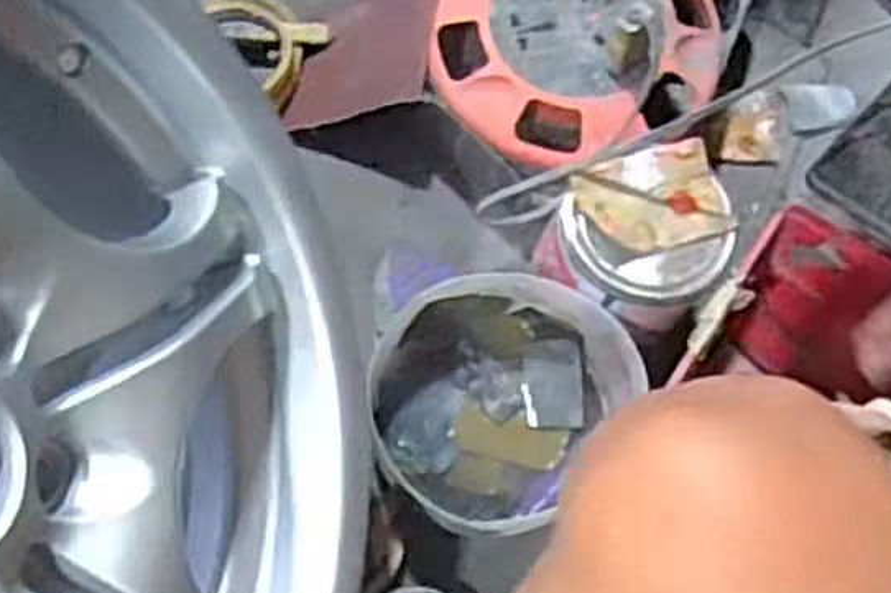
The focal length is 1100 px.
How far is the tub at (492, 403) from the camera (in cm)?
67.4
